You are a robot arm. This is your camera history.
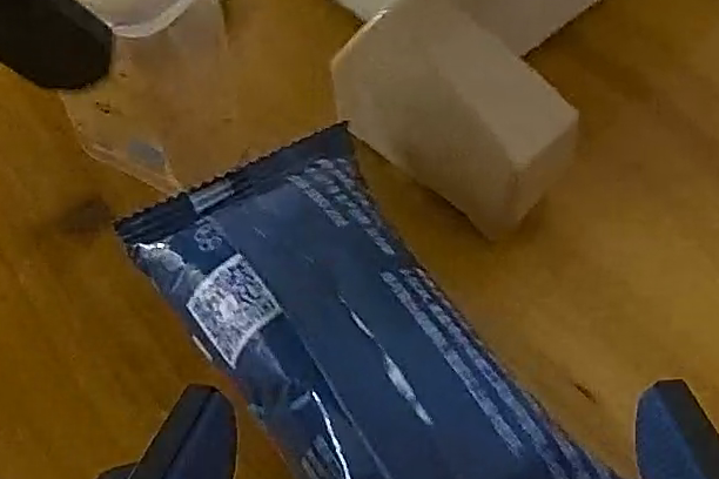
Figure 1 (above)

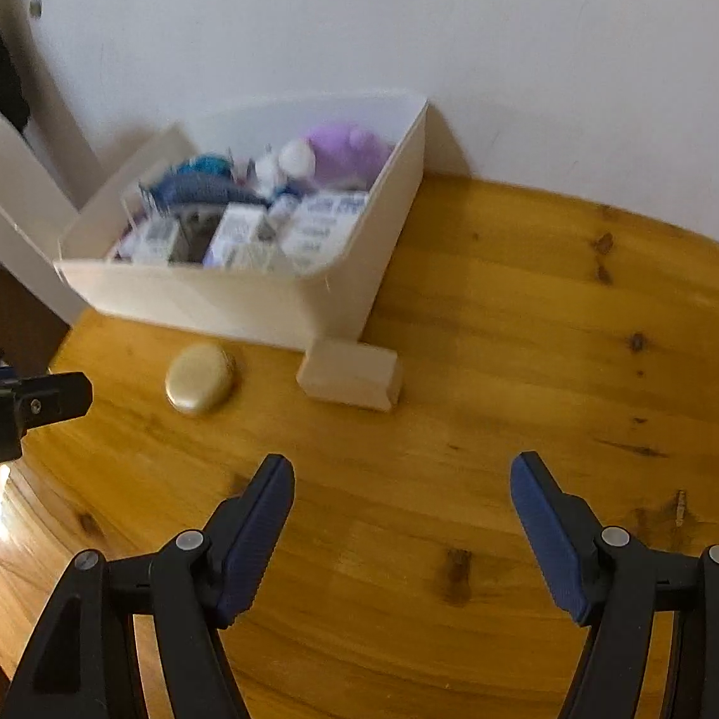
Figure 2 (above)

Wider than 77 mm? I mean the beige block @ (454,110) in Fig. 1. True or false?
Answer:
False
